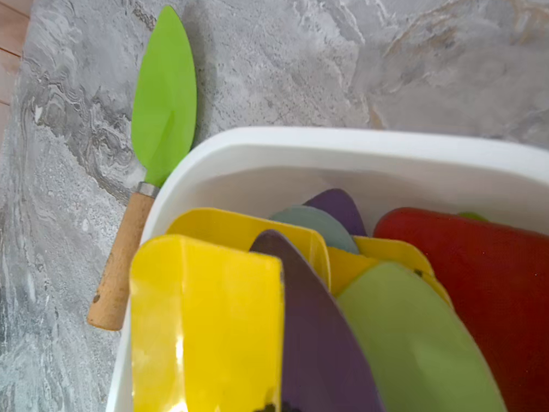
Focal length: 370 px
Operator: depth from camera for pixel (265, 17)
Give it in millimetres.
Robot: 215
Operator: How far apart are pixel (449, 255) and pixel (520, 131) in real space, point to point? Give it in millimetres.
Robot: 55
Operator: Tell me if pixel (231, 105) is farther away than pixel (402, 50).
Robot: Yes
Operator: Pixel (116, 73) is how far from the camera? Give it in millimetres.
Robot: 316
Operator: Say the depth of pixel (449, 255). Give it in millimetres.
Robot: 112
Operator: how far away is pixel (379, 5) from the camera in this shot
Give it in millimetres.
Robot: 172
